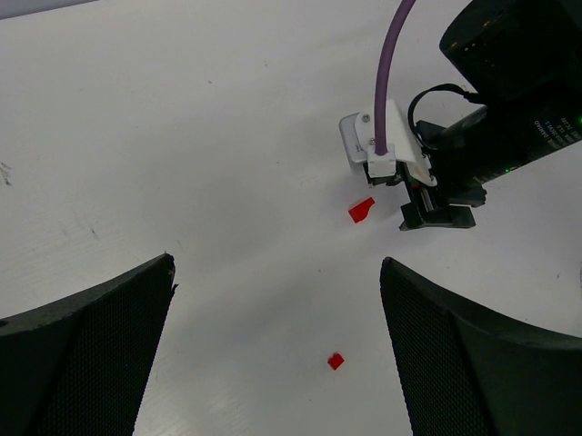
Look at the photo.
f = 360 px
<question>What is the direct line distance between pixel column 213, row 359 and pixel column 161, row 360? Use inches.</question>
<answer>Roughly 2.0 in in a straight line.</answer>
<question>Could you estimate how far pixel column 437, row 164 is from the camera? Use inches.</question>
<answer>11.6 in.</answer>
<question>Report the depth value at pixel column 213, row 359. Use inches.</question>
<answer>It's about 14.5 in away.</answer>
<question>How far apart, point to point, are pixel column 80, row 417 and pixel column 437, row 164? Use inches.</question>
<answer>It comes to 11.3 in.</answer>
<question>Camera-to-pixel column 85, row 300 range? Use inches.</question>
<answer>The camera is 3.7 in from pixel column 85, row 300.</answer>
<question>Pixel column 50, row 296 is how far from the camera? Use inches.</question>
<answer>13.4 in or so.</answer>
<question>Camera distance of pixel column 161, row 360? Use inches.</question>
<answer>Estimated at 14.0 in.</answer>
